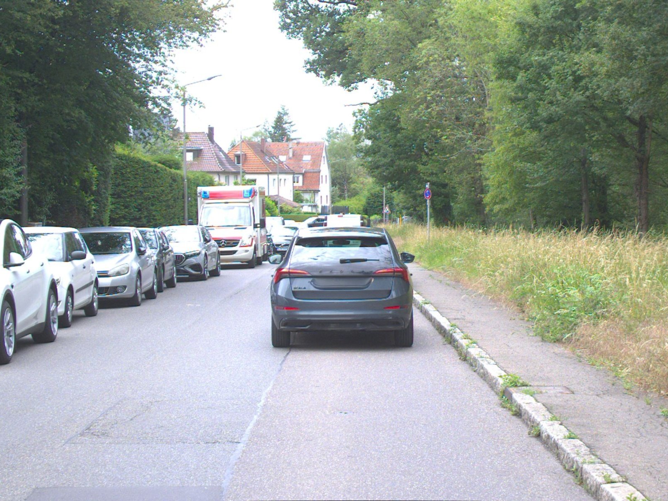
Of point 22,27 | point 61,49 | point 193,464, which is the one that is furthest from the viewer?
point 61,49

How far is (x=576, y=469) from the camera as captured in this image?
8632 millimetres

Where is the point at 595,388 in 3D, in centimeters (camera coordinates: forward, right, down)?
(1212, 222, 117)

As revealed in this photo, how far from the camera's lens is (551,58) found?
104ft

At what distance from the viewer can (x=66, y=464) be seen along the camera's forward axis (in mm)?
9092

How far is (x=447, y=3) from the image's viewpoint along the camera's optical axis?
6420cm

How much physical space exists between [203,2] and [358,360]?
18943 mm

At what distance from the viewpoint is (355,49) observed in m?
77.4

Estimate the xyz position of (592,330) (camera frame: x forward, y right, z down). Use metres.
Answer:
(15.19, 2.75, 0.84)

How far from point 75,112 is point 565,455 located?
78.3 feet

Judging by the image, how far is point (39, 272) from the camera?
56.1 feet

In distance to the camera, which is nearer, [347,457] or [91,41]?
[347,457]

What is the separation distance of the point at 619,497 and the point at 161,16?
23.9m

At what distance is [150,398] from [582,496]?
5.40 m

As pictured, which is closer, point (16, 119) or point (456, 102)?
point (16, 119)

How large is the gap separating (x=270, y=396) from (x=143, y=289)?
13.6 metres

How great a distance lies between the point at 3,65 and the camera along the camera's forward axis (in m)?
26.3

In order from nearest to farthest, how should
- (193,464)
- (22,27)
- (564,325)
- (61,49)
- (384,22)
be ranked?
(193,464)
(564,325)
(22,27)
(61,49)
(384,22)

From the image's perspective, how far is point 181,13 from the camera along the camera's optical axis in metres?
31.6

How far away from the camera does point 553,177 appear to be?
155 ft

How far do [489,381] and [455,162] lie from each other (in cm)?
5396

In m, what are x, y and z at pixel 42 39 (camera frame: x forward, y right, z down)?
(27.39, -5.56, -4.01)

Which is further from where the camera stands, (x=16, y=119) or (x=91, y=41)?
(x=91, y=41)
